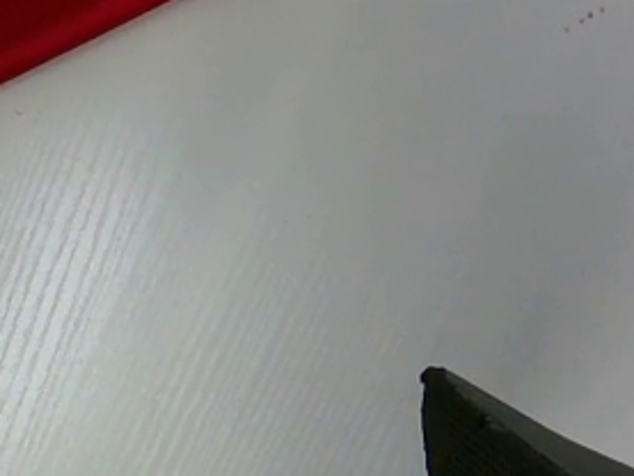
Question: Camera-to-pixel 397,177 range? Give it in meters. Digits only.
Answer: 0.311

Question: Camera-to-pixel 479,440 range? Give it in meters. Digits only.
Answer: 0.126

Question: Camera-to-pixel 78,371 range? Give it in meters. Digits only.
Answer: 0.320

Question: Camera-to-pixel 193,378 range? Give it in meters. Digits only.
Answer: 0.317

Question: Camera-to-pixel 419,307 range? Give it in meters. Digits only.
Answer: 0.310

